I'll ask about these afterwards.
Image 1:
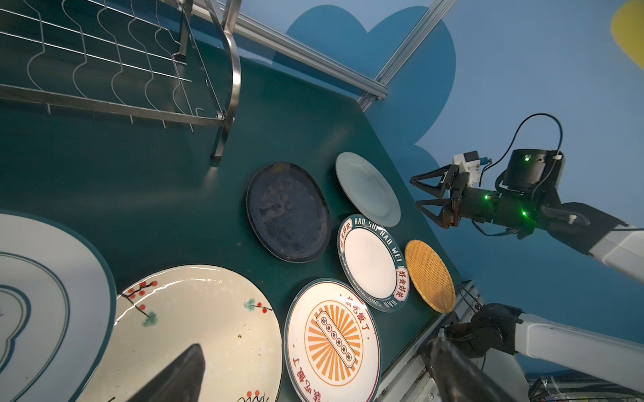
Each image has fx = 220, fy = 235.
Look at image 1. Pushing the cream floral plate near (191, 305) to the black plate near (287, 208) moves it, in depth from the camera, farther
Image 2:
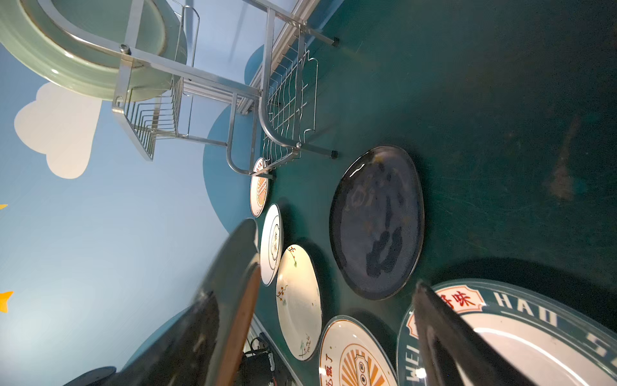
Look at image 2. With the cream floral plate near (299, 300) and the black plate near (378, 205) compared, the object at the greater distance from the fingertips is the cream floral plate.
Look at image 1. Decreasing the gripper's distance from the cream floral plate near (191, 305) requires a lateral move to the left.
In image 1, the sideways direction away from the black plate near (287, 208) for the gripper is right.
